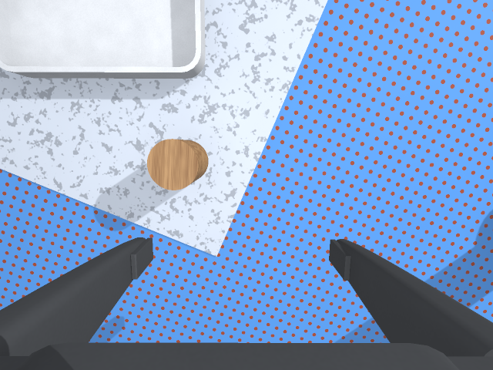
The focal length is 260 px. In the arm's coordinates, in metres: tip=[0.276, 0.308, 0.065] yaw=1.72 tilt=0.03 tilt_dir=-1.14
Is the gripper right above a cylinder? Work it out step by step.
Cylinder: pixel (176, 163)
Where the gripper would land: (245, 199)
Error right in the image ≈ -0.050 m
Error up in the image ≈ 0.035 m
Image right, in the arm's axes = (cos(yaw), sin(yaw)) = (cos(1.72), sin(1.72)) = (-0.149, 0.989)
Image up, in the arm's axes = (-sin(yaw), cos(yaw)) = (-0.989, -0.149)
Move = error right · image right + error up · image up = -0.050 · (-0.149, 0.989) + 0.035 · (-0.989, -0.149) = (-0.027, -0.055) m
Target = tip + move = (0.276, 0.308) + (-0.027, -0.055) = (0.249, 0.253) m
Length of the move = √((-0.027)² + (-0.055)²) = 0.061 m
Lined up (within 0.02 m)? 0.061 ≥ 0.02, so no
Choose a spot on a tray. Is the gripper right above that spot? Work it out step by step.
Tray: pixel (102, 38)
Where the gripper would land: (245, 199)
Error right in the image ≈ -0.122 m
Error up in the image ≈ 0.136 m
Image right, in the arm's axes = (cos(yaw), sin(yaw)) = (cos(1.72), sin(1.72)) = (-0.149, 0.989)
Image up, in the arm's axes = (-sin(yaw), cos(yaw)) = (-0.989, -0.149)
Move = error right · image right + error up · image up = -0.122 · (-0.149, 0.989) + 0.136 · (-0.989, -0.149) = (-0.116, -0.141) m
Target = tip + move = (0.276, 0.308) + (-0.116, -0.141) = (0.160, 0.167) m
Length of the move = √((-0.116)² + (-0.141)²) = 0.183 m
Lined up (within 0.02 m)? 0.183 ≥ 0.02, so no
